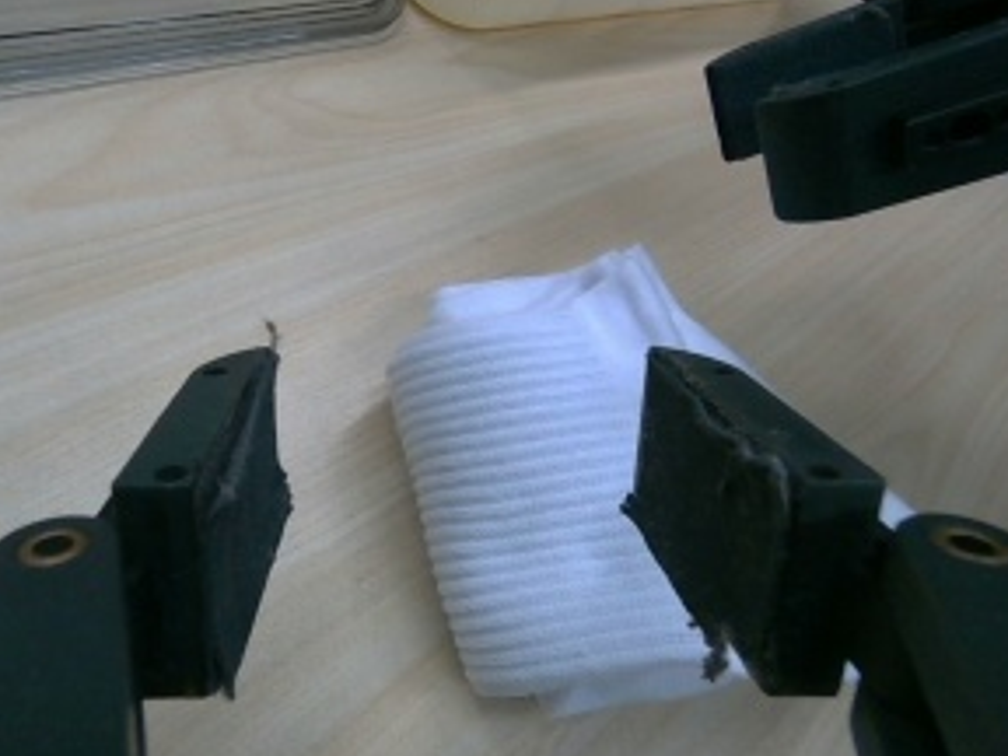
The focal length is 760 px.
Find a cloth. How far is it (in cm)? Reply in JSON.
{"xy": [519, 372], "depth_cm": 16.4}
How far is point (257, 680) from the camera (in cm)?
13.9
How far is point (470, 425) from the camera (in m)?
0.16
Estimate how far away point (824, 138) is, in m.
0.13
